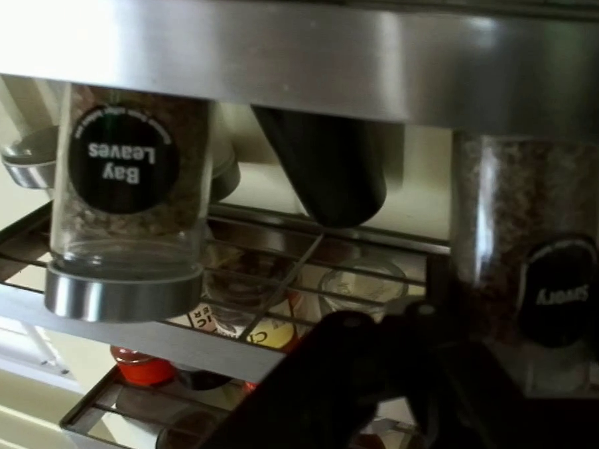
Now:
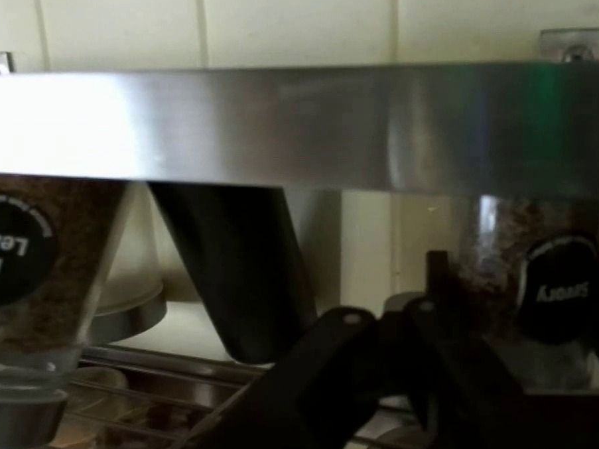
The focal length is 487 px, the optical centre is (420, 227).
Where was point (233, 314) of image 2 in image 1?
[319, 190]
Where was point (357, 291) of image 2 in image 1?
[419, 160]
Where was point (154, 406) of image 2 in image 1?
[243, 254]
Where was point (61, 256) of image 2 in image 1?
[181, 159]
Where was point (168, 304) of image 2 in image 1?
[240, 165]
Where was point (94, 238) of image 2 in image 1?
[200, 137]
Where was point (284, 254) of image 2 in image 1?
[361, 136]
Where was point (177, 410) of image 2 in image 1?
[263, 257]
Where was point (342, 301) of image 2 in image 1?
[405, 168]
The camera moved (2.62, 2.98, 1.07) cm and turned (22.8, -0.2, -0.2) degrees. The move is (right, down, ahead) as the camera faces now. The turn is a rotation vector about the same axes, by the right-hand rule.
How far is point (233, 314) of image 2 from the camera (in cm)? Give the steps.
Match in image 1: (319, 190)
Lens distortion: small
Corrected for the turn = (319, 190) rotated by (-22.8, 0.2, 0.2) degrees = (315, 389)
Shift in x = 315 - 233 = 82 px
Pixels from centre = 315 - 420 = -105 px
Depth = (focal length * move right - pixels from centre * move ahead) / shift = (487 * 2.62 - (-105) * 1.07) / 82 = (1275.94 - (-112.35)) / 82 = 1388.29 / 82 = 16.9 cm
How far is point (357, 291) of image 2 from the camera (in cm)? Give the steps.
Match in image 1: (419, 160)
Lens distortion: small
Corrected for the turn = (419, 160) rotated by (-22.8, 0.2, 0.2) degrees = (421, 357)
Shift in y = 357 - 291 = 66 px
Pixels from centre = 357 - 227 = 130 px
Depth = (focal length * move down - pixels from centre * move ahead) / shift = (487 * 2.98 - 130 * 1.07) / 66 = (1451.26 - 139.1) / 66 = 1312.16 / 66 = 19.9 cm
